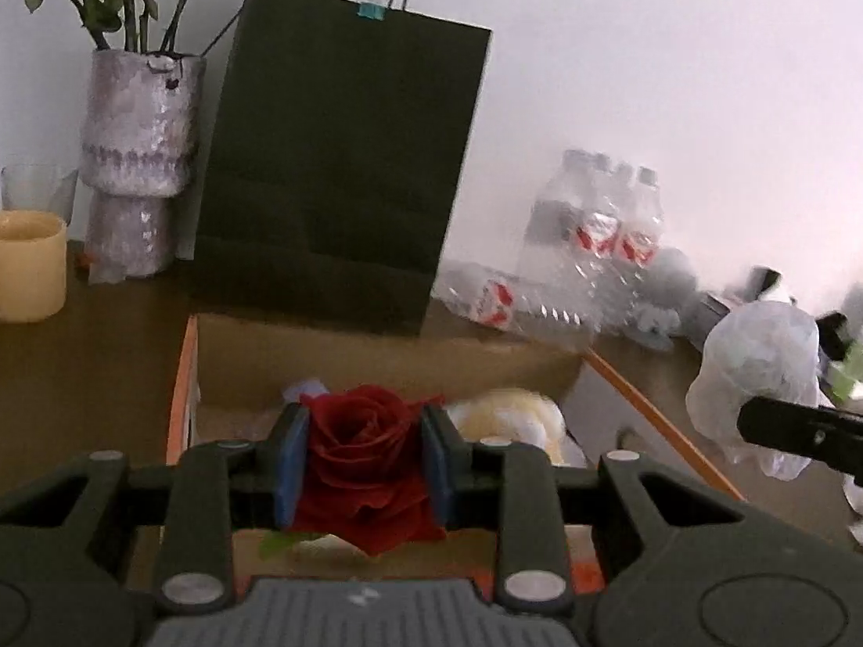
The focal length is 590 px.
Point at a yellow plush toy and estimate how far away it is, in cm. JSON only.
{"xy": [516, 415], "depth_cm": 29.7}
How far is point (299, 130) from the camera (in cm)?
56.7
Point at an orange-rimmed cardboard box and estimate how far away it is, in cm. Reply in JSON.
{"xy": [370, 356], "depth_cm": 43.5}
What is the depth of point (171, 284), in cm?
61.3
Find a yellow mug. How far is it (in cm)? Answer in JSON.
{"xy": [14, 265], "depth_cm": 44.3}
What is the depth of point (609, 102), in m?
0.686
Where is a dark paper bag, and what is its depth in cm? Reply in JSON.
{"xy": [338, 163], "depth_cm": 58.0}
